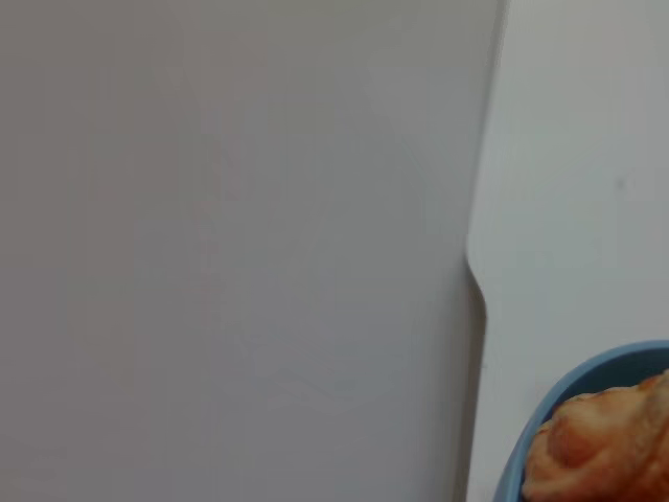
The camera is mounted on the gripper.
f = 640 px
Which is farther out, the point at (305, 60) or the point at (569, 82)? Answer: The point at (569, 82)
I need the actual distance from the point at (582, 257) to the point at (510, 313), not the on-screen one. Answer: Approx. 5.5cm
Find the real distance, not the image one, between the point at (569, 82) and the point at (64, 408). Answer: Approx. 37.4cm
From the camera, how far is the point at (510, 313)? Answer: Approx. 40.8cm
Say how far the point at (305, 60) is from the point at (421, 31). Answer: Approx. 12.2cm
